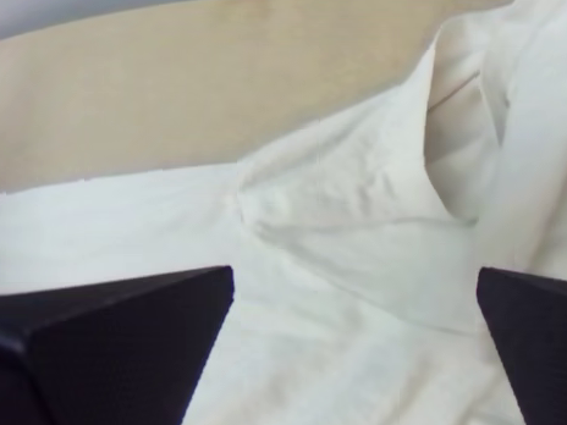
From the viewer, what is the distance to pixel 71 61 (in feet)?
0.979

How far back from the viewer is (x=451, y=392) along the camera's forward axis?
15.6 cm

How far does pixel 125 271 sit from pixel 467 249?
0.599 ft

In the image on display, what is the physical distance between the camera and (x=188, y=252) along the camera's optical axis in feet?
0.709

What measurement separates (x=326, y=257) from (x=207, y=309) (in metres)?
0.098

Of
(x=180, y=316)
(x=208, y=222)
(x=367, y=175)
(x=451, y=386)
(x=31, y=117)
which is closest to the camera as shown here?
(x=180, y=316)

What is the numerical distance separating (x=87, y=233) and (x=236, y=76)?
0.136 m

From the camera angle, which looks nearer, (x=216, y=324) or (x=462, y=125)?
(x=216, y=324)

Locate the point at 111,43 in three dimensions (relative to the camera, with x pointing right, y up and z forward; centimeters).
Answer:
(-13.5, 12.2, 28.2)

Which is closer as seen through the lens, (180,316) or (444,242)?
(180,316)

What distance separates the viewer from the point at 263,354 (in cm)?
19.0

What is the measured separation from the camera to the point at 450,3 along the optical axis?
189 millimetres

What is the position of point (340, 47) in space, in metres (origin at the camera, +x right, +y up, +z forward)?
(0.028, 0.087, 0.207)

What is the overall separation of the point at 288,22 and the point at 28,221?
0.774ft

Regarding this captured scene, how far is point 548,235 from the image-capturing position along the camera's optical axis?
152 millimetres

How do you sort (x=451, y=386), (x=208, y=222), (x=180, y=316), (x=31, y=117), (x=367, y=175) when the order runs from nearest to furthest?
1. (x=180, y=316)
2. (x=451, y=386)
3. (x=367, y=175)
4. (x=208, y=222)
5. (x=31, y=117)

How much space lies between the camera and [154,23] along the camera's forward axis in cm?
26.7

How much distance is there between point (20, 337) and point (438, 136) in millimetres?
177

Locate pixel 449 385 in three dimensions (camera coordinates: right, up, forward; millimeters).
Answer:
(66, -75, 157)

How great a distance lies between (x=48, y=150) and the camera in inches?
11.17

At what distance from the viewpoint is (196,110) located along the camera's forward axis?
23.3 cm

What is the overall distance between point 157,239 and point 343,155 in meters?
0.112

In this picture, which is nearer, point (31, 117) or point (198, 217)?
point (198, 217)
